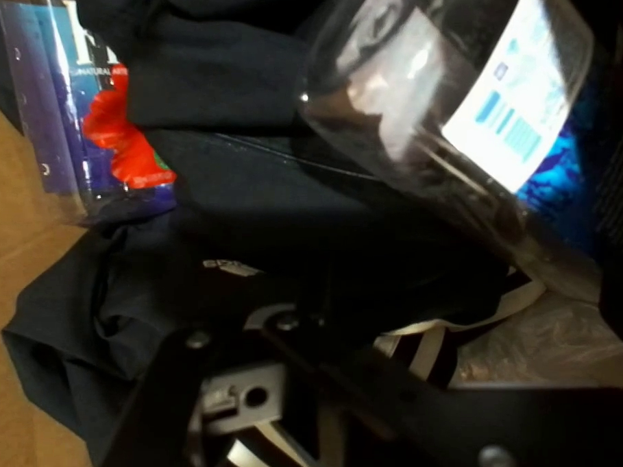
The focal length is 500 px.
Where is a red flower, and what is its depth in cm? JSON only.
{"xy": [140, 171], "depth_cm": 25.8}
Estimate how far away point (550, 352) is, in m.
0.219
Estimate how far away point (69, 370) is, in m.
0.228
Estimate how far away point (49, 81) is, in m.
0.243
